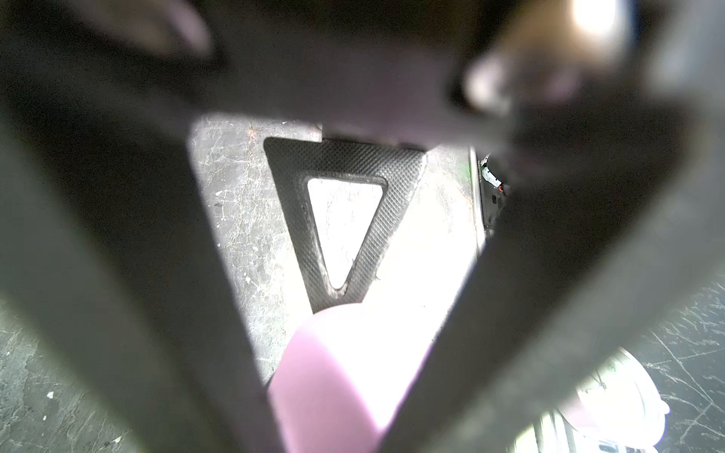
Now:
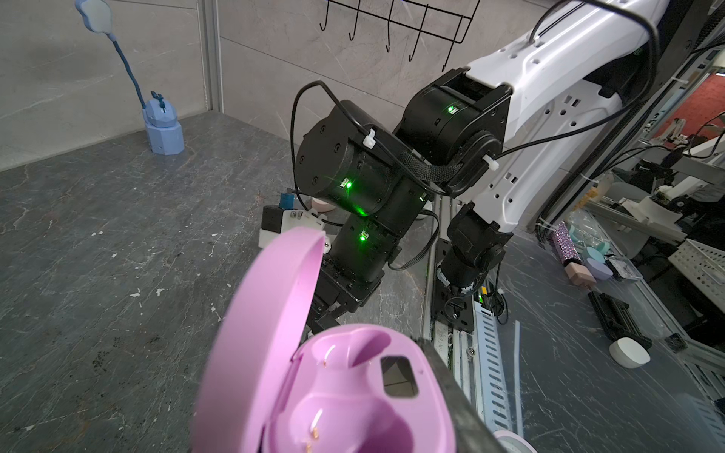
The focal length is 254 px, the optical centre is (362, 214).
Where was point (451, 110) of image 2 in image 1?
moved
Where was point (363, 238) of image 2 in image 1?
moved
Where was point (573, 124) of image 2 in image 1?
moved
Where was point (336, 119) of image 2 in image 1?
moved
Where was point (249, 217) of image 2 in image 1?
[250, 160]
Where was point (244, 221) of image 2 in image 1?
[246, 167]
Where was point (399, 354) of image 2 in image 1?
moved
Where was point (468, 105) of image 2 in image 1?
moved
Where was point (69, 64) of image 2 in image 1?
out of view
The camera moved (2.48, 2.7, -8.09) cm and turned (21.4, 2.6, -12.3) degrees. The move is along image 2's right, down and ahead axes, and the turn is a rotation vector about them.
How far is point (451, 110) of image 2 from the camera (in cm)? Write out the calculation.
In image 1: it moved, so can't triangulate
Estimated depth ≈ 20.4 cm
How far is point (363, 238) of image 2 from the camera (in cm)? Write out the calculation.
In image 1: it moved, so can't triangulate
Estimated depth ≈ 23.7 cm
